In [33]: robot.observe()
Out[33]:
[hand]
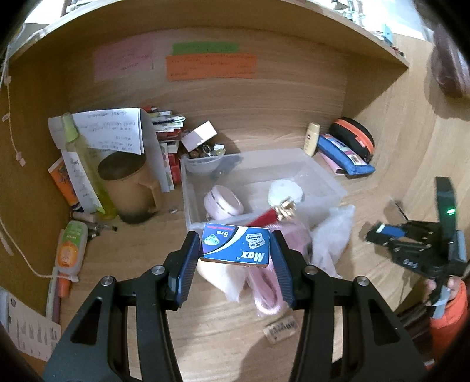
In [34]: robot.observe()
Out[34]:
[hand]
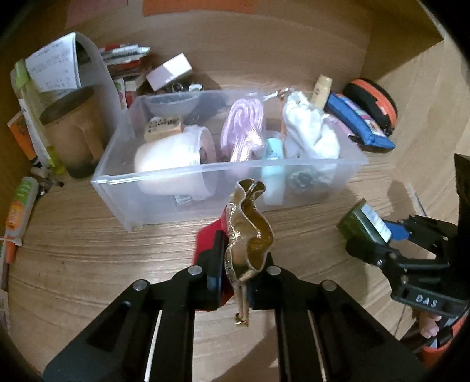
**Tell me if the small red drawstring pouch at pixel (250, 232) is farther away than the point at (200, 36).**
no

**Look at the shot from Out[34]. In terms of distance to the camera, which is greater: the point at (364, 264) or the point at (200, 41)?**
point at (200, 41)

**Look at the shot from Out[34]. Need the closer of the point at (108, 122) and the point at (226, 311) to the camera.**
point at (226, 311)

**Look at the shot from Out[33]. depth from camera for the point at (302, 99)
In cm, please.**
43.3

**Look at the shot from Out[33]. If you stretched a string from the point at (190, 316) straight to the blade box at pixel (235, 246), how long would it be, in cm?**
15.0

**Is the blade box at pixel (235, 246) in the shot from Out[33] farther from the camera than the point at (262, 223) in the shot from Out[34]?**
yes

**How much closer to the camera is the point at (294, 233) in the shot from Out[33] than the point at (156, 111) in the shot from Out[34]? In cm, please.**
5.0

